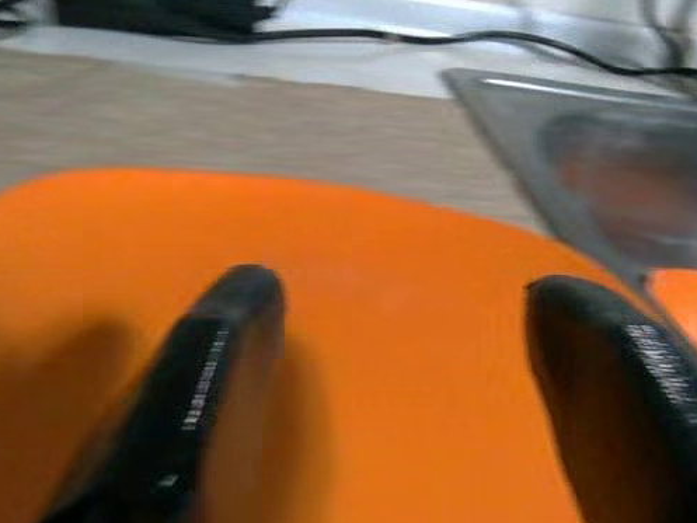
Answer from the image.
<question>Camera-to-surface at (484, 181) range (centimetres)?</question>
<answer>approx. 30 centimetres</answer>
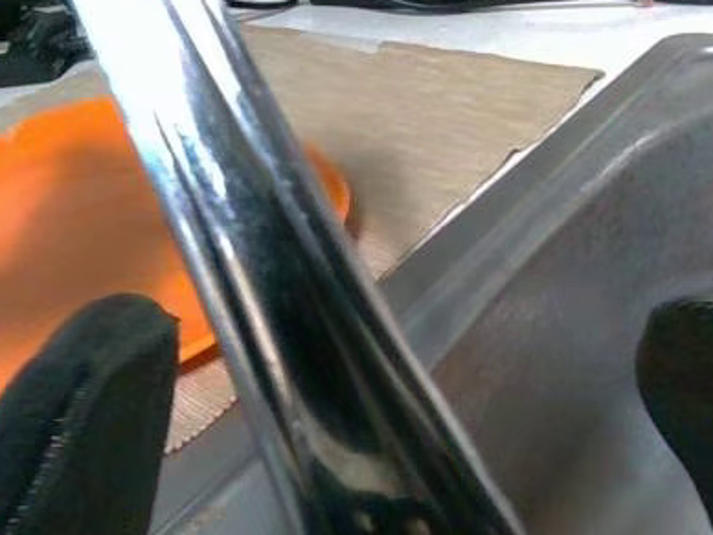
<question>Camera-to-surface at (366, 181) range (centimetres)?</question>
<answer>approx. 31 centimetres</answer>
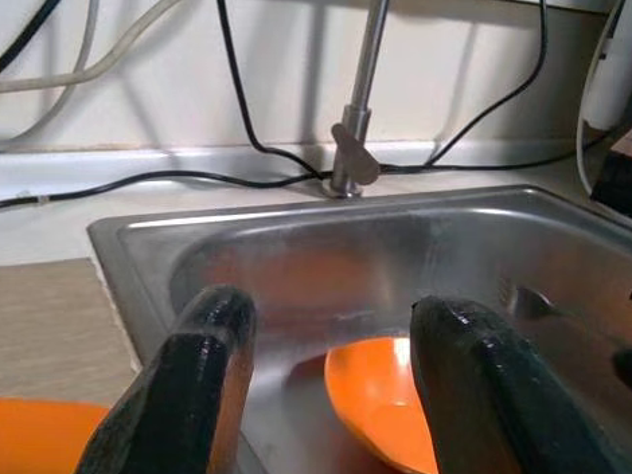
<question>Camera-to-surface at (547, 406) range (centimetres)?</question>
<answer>approx. 7 centimetres</answer>
